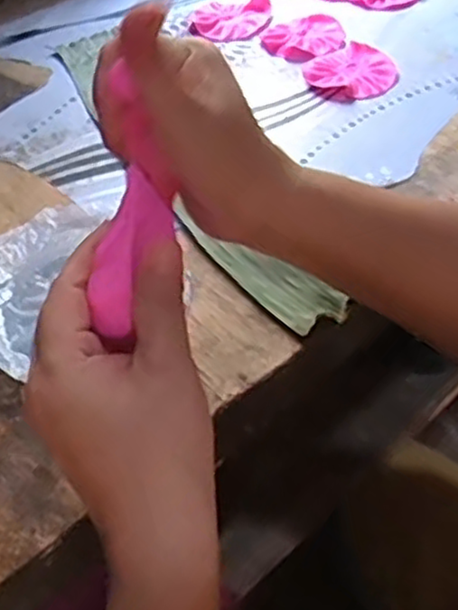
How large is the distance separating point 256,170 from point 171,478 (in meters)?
0.12

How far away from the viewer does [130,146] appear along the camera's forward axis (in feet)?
0.96

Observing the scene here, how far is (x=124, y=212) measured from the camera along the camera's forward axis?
0.936ft

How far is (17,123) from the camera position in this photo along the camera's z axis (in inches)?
22.34

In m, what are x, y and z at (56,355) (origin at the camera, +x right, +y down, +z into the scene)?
(-0.064, 0.017, 0.271)

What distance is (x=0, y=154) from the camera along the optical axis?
21.26 inches

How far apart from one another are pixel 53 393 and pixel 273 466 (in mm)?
420

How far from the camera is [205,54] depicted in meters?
0.29

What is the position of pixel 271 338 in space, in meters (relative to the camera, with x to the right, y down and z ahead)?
(0.023, 0.017, 0.404)

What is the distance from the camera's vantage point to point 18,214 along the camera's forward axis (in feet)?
1.63

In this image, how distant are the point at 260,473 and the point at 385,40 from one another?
393mm

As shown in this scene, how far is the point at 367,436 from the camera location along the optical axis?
27.16 inches

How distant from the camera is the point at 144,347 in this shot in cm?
27.5

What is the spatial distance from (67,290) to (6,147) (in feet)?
1.02

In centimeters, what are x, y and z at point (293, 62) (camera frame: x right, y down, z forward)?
(5.5, -20.8, 58.8)

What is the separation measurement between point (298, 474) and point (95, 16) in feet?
1.53

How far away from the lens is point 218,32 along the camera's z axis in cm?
63.2

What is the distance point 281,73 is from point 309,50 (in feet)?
0.14
